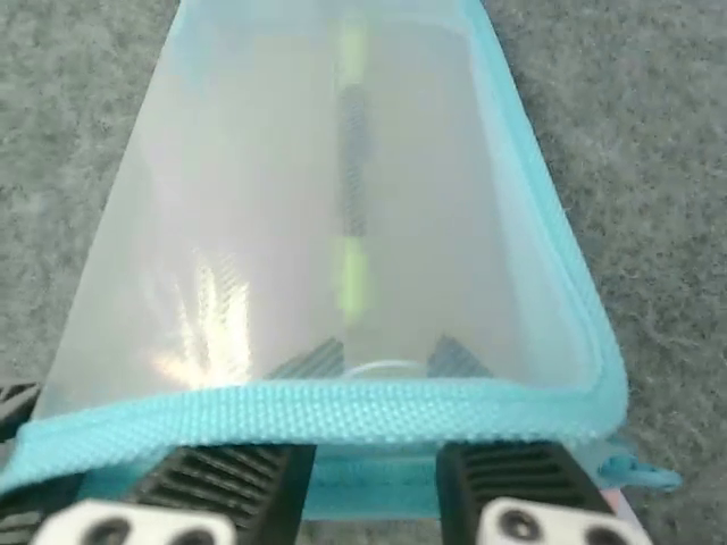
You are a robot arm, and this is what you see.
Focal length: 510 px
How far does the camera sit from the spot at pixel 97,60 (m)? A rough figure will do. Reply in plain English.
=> The camera is separated from the spot at pixel 97,60 by 0.22 m.
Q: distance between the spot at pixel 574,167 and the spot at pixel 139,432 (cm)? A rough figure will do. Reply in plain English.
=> The actual distance between the spot at pixel 574,167 and the spot at pixel 139,432 is close to 20 cm.
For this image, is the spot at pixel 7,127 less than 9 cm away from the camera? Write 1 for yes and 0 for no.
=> 0
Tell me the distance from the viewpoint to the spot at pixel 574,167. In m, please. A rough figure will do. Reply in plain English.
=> The spot at pixel 574,167 lies at roughly 0.22 m from the camera.
